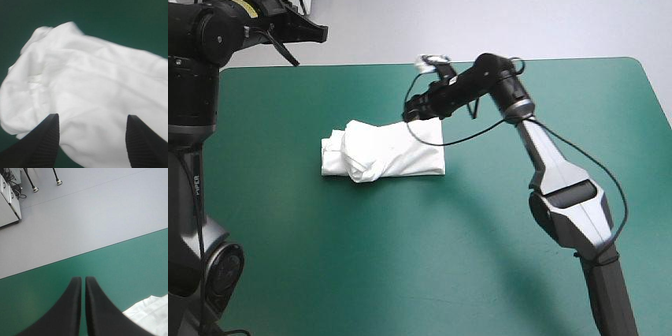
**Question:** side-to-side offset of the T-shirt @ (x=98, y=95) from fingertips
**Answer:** Should be 0.4 inches right.

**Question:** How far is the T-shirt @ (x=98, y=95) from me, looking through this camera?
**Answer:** It's about 9.9 inches away.

